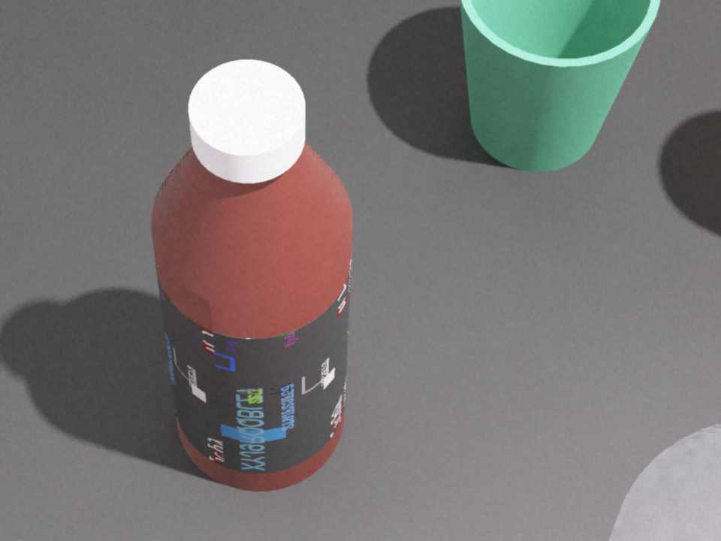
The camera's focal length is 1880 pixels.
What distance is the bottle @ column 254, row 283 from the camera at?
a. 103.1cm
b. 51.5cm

b. 51.5cm

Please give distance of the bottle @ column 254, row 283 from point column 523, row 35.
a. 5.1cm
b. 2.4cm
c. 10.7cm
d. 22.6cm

d. 22.6cm

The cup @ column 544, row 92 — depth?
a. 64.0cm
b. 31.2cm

a. 64.0cm

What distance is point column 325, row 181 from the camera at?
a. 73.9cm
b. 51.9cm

b. 51.9cm

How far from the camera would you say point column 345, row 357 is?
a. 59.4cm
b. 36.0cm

a. 59.4cm

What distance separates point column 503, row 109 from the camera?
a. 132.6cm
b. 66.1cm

b. 66.1cm

